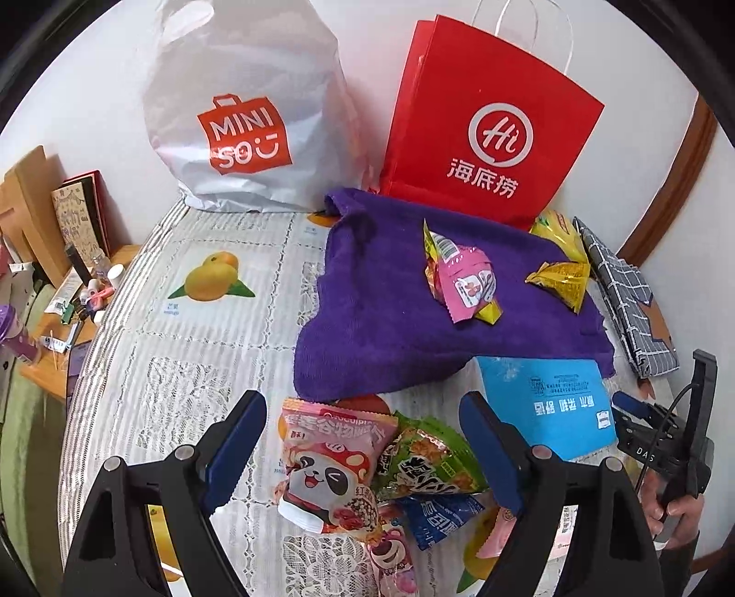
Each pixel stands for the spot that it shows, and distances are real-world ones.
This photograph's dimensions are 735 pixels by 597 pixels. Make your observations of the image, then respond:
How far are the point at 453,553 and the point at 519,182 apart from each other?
15.55 inches

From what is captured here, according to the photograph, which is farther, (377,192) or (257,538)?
(377,192)

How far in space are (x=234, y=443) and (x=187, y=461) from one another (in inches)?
0.71

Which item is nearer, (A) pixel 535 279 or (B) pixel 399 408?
(B) pixel 399 408

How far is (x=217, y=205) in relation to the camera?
29.0cm

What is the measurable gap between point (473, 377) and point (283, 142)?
267mm

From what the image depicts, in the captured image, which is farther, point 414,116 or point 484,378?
point 414,116

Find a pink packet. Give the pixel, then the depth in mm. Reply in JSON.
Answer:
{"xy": [463, 284], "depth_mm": 218}

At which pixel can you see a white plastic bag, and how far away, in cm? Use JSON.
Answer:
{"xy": [243, 115], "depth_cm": 19.9}

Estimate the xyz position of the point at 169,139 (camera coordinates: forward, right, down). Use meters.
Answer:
(0.209, -0.213, -0.199)

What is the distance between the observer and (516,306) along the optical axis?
0.961 ft

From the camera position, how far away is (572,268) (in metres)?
0.281

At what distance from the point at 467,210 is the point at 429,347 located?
212mm

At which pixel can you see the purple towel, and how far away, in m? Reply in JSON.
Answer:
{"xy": [381, 312], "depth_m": 0.234}

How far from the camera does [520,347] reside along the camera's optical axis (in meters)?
0.259

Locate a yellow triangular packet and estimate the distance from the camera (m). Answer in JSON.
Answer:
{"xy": [563, 283], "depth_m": 0.289}

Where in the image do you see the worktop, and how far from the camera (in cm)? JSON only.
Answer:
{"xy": [183, 367], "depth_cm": 18.9}

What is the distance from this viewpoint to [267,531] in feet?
0.446

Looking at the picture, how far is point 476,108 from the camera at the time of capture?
0.223 meters

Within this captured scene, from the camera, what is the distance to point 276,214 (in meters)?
0.313

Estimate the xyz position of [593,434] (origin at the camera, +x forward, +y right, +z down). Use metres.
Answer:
(0.154, 0.183, 0.091)

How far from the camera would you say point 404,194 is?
1.067 feet

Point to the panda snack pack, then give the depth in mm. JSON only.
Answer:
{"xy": [329, 463], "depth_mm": 132}
